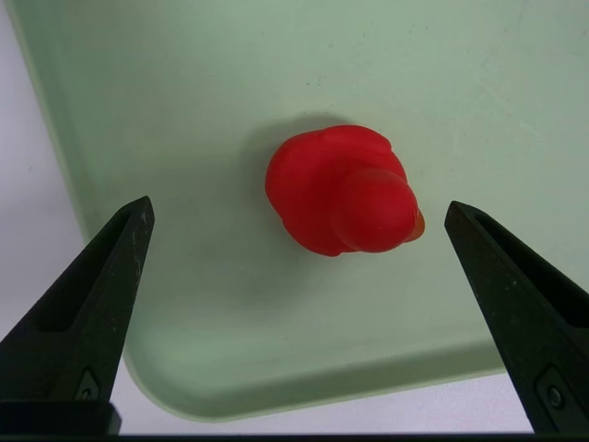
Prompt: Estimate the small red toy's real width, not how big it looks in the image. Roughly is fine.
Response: 5 centimeters

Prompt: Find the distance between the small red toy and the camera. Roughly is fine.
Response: 12 centimeters

